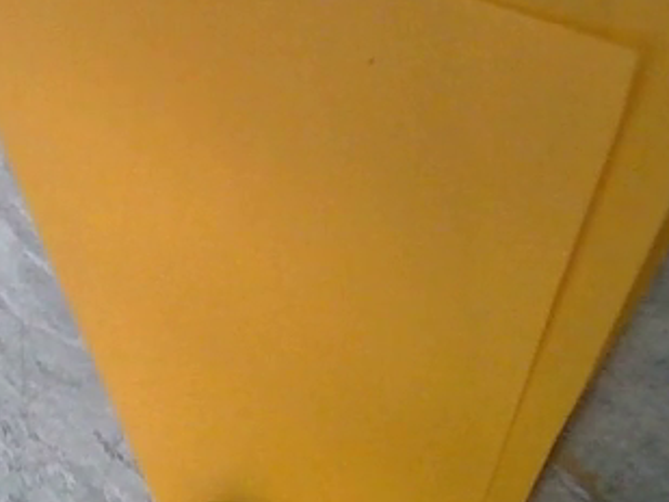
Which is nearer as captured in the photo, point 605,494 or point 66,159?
point 605,494

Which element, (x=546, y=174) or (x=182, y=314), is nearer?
(x=546, y=174)

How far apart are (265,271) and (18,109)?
0.132ft

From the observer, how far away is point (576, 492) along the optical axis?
72 millimetres

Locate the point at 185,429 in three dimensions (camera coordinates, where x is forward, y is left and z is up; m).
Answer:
(0.092, 0.017, -0.020)

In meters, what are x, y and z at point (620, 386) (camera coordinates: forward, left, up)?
(0.068, -0.021, -0.010)

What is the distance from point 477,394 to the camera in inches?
2.86

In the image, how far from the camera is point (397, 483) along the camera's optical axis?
7.9cm

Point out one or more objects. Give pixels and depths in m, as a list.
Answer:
- paper (330,143): 0.074 m

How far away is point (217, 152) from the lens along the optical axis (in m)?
0.081

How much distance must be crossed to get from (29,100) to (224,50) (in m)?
0.031

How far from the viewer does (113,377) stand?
9.8cm

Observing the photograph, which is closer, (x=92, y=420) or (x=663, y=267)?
(x=663, y=267)

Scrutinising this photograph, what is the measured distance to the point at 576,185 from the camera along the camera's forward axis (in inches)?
2.54

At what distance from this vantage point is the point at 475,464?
0.074m

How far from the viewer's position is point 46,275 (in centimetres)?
10.3

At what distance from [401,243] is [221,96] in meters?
0.023
